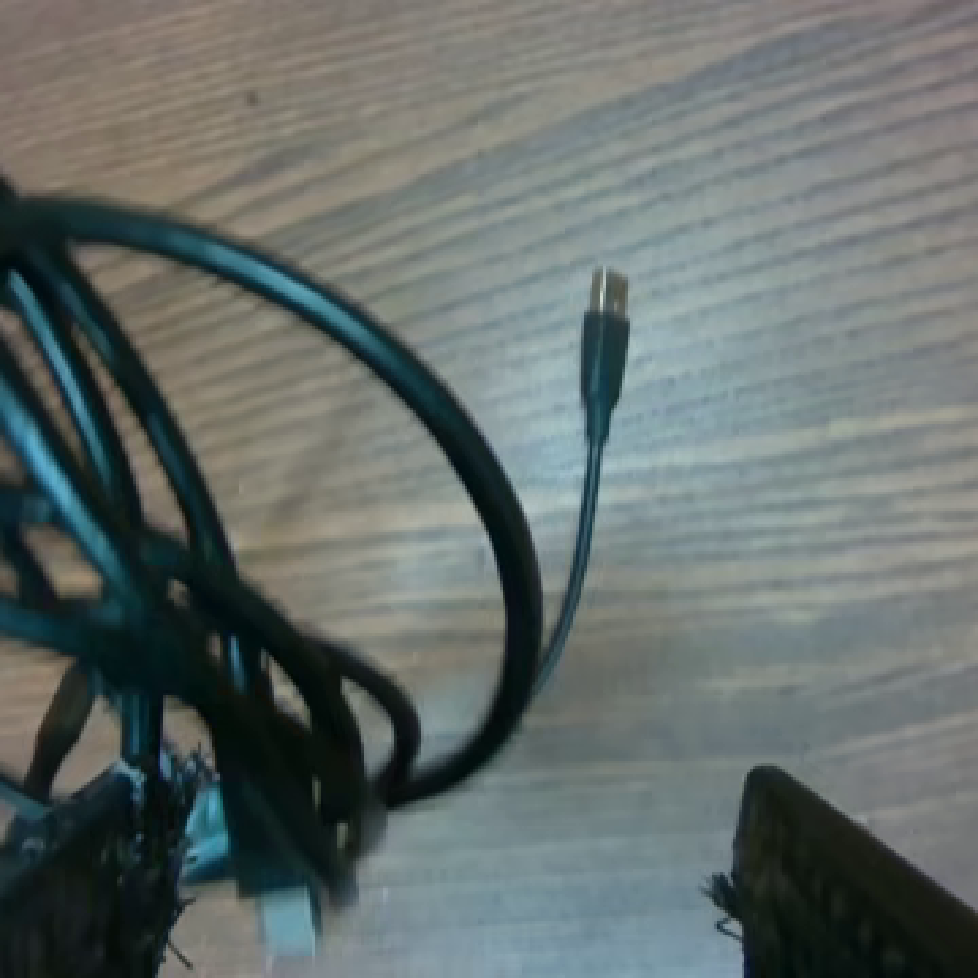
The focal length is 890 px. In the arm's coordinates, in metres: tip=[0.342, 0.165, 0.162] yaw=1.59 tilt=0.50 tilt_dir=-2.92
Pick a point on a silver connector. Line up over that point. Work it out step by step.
Silver connector: pixel (607, 300)
Where the gripper would land: (536, 638)
Offset right in the picture ~ 0.021 m
Offset up in the picture ~ 0.102 m
Picture right, in the arm's axes = (cos(yaw), sin(yaw)) = (cos(1.59), sin(1.59)) = (-0.019, 1.000)
Picture up, in the arm's axes = (-sin(yaw), cos(yaw)) = (-1.000, -0.019)
Move = offset right * picture right + offset up * picture up = 0.021 * (-0.019, 1.000) + 0.102 * (-1.000, -0.019) = (-0.102, 0.019) m
Goal = tip + move = (0.342, 0.165) + (-0.102, 0.019) = (0.240, 0.184) m
Length of the move = sqrt((-0.102)**2 + 0.019**2) = 0.104 m
Lined up before the move (within 0.02 m)? 0.104 >= 0.02, so no
